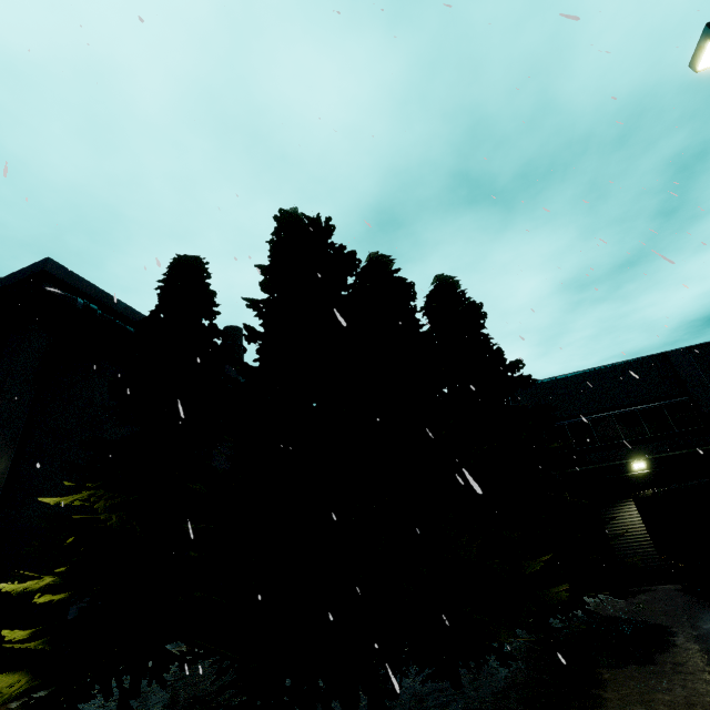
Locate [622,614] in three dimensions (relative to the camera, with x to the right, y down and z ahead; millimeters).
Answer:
(8980, 8682, 11898)

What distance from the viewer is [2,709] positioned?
10.8 metres

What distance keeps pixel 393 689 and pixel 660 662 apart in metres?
6.02

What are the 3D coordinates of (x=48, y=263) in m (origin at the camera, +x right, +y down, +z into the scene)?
(-13.55, -4.04, 15.68)

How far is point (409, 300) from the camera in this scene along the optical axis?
12.1 metres

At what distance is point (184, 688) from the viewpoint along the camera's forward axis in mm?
10445

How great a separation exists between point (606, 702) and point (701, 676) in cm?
229

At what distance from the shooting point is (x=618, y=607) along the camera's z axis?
12789 mm

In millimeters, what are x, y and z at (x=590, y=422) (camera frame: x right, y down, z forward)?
(12648, 3601, 19047)

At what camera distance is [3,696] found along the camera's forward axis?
8.84m

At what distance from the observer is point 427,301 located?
665 inches

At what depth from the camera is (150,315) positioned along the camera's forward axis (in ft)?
48.3

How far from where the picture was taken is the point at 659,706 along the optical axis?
20.2ft

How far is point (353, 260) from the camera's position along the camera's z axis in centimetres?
1259
